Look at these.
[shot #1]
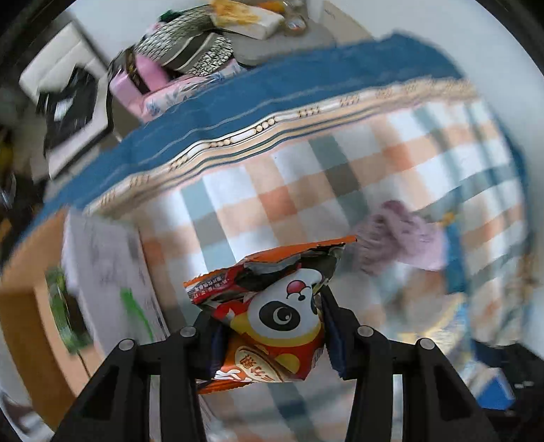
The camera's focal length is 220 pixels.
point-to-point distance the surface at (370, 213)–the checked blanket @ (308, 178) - 7 cm
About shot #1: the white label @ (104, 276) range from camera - 13 cm
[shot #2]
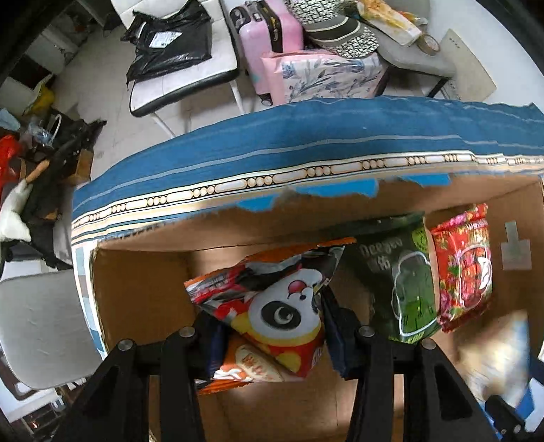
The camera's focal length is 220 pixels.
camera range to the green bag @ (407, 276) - 13 cm
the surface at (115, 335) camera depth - 8 cm
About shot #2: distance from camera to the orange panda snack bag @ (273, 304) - 8 cm
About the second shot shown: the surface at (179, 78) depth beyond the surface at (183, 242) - 46 cm
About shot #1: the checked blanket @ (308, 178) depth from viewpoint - 20 cm
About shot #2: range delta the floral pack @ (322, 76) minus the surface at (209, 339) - 63 cm
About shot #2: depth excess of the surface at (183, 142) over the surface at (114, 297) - 12 cm
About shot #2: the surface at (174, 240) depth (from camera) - 11 cm
